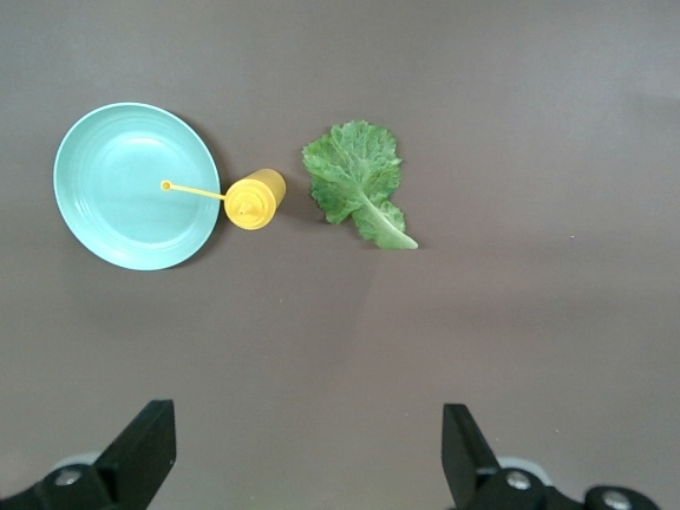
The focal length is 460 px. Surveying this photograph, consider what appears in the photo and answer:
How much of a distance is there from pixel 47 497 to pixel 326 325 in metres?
0.511

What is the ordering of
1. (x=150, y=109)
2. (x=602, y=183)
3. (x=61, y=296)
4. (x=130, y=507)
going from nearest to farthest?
(x=130, y=507) → (x=150, y=109) → (x=602, y=183) → (x=61, y=296)

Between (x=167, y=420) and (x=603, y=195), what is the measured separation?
579mm

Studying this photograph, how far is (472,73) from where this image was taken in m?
0.528

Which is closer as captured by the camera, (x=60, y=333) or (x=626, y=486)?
(x=60, y=333)

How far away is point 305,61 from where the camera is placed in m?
0.527

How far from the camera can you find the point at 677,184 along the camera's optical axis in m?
0.557

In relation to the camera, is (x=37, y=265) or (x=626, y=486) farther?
(x=626, y=486)

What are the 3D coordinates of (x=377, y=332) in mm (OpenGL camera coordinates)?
(49, -102, -609)

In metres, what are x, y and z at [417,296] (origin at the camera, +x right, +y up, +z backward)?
(0.101, -0.054, -0.596)

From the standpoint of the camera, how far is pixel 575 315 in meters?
0.600

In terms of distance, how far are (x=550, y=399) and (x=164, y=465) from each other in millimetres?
613

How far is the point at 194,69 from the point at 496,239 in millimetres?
421

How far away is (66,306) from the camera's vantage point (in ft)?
1.983

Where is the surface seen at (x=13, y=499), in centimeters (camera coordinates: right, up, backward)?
(-7.6, -5.7, -10.8)

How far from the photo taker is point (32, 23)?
51.9cm

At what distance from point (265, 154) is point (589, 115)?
1.288 ft

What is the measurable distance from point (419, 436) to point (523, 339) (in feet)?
0.653

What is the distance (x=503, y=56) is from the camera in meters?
0.523

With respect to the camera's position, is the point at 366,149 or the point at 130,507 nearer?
the point at 130,507

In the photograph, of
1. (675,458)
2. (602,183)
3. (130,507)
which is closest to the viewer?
(130,507)

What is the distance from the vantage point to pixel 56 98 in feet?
1.769

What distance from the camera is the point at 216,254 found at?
585 millimetres
